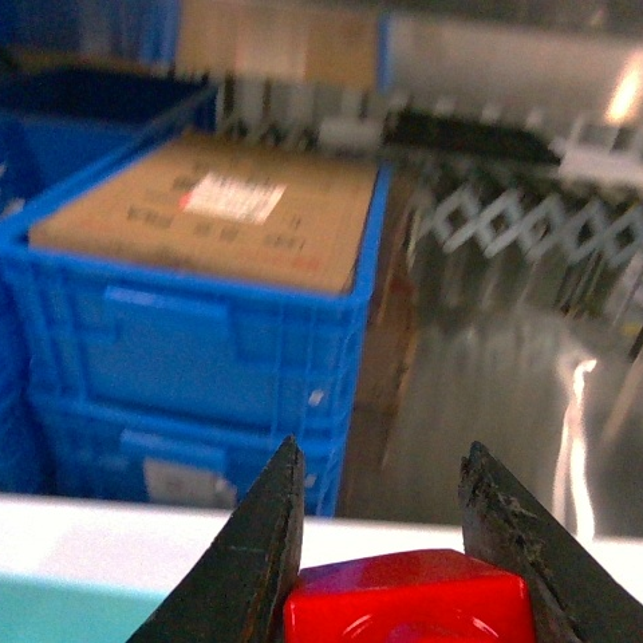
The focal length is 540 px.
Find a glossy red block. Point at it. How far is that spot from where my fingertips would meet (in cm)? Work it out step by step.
Where the fingertips would meet: at (380, 456), depth: about 10.1 cm
Glossy red block: at (405, 599), depth: about 7.0 cm
Forward = object depth - fingertip depth = 7.0 - 10.1 = -3.1 cm
Right of the fingertips: about 0.0 cm
Down from the fingertips: about 1.2 cm
Distance = sqrt(forward^2 + right^2 + down^2) = sqrt((-3.1)^2 + 0.0^2 + 1.2^2) = 3.3 cm
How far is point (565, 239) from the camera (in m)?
1.388
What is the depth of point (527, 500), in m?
0.081
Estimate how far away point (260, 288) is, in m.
0.429
